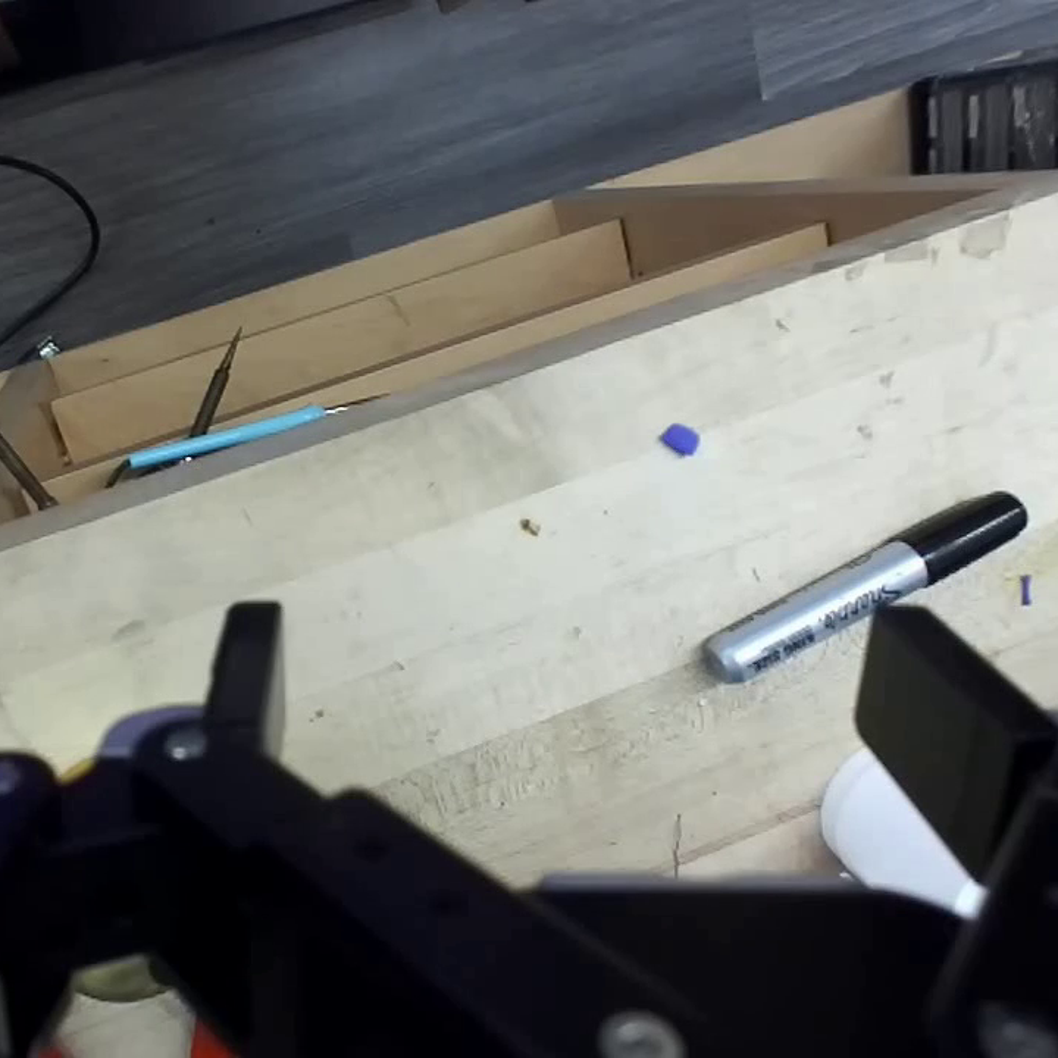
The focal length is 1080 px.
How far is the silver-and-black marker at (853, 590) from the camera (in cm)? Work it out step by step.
Actual size: about 14.2 cm
Edge pixels: (708, 667), (1021, 503)
Size in pixels = sqrt((1021 - 708)^2 + (667 - 503)^2) = 353 px
Depth = focal length * actual size / size in pixels = 1080 * 14.2 / 353 = 43.4 cm
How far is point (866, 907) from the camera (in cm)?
9.4
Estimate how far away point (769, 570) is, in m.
0.434
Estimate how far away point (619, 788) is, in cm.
44.6
